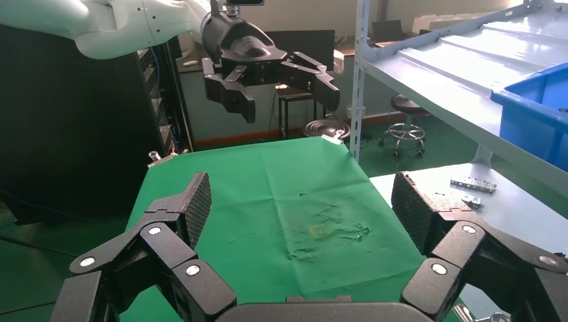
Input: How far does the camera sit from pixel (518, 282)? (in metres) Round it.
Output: 0.1m
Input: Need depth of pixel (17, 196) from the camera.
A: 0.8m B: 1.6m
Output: B: 1.6m
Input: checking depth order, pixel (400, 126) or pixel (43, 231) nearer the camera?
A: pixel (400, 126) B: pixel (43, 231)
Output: B: pixel (43, 231)
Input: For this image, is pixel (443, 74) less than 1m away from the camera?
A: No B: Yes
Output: B: Yes
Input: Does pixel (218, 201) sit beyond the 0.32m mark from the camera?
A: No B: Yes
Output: B: Yes
